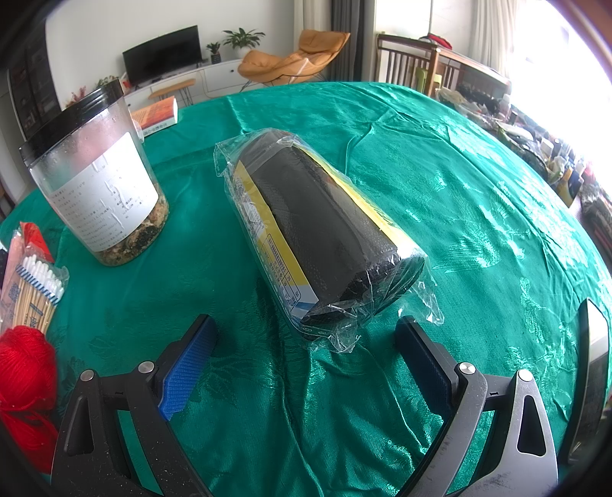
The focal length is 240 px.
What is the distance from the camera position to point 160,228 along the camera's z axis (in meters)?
0.157

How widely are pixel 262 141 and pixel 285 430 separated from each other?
0.483 feet

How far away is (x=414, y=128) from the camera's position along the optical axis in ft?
0.873

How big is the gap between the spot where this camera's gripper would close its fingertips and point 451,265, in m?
0.103

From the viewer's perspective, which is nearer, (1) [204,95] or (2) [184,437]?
(2) [184,437]

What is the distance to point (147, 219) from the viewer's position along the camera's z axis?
0.142 metres

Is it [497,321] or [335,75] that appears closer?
[497,321]

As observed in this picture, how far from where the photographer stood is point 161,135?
0.274 m

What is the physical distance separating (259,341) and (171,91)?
2645 mm

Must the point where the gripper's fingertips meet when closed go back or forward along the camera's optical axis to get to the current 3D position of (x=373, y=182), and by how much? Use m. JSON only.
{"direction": "forward", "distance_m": 0.057}

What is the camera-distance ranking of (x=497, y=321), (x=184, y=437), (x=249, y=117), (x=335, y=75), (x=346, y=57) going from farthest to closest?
(x=335, y=75) > (x=346, y=57) > (x=249, y=117) > (x=497, y=321) > (x=184, y=437)

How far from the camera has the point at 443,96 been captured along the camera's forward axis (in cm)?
53.5

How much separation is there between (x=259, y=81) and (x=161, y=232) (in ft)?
5.832

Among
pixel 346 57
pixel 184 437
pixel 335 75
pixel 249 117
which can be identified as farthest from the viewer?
pixel 335 75

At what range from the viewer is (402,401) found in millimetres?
89

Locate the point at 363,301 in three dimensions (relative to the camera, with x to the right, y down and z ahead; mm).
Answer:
(21, 16, 78)

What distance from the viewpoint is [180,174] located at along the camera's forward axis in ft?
0.663

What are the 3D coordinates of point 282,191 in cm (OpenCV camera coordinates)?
(-0.9, -2.7, 10.1)

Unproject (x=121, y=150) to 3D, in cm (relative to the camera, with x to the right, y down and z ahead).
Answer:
(-11.1, -6.3, 10.2)

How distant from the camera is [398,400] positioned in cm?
9.0

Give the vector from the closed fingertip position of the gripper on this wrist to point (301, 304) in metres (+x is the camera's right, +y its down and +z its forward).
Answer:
(-0.002, -0.020, -0.051)

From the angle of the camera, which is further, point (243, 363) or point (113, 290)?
point (113, 290)

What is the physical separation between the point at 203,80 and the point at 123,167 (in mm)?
2597

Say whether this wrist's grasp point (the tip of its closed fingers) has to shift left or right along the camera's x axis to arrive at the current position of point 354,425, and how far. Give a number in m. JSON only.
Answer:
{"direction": "right", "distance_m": 0.022}

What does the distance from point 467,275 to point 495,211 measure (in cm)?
9.9

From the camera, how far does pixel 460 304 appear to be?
11.9 centimetres

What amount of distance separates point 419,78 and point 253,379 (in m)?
2.136
